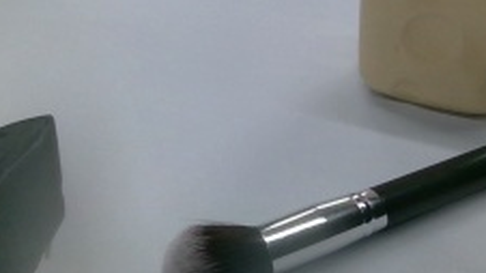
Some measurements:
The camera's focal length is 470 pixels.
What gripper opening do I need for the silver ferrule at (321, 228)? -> About 1.8 cm
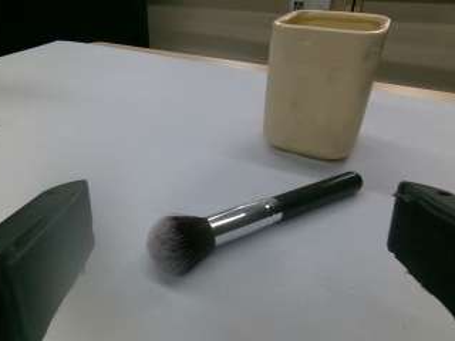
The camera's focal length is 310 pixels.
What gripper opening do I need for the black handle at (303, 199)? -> About 1.6 cm
